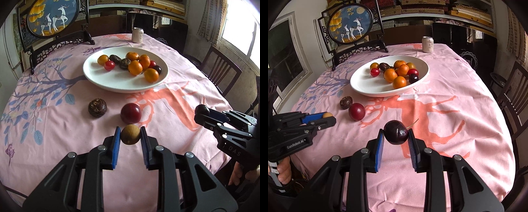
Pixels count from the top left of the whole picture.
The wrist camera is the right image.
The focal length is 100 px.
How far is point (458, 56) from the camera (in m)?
0.38
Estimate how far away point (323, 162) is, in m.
0.14
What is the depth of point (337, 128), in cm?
21.1
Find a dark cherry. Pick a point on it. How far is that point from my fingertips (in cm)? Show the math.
Where the fingertips would meet: at (397, 134), depth ≈ 12.9 cm
Dark cherry: at (396, 132), depth ≈ 10.8 cm
Ahead = object depth - fingertip depth = 10.8 - 12.9 = -2.1 cm
Right of the fingertips ≈ -0.2 cm
Down from the fingertips ≈ -0.8 cm
Distance = √(ahead² + right² + down²) = √((-2.1)² + (-0.2)² + (-0.8)²) = 2.3 cm
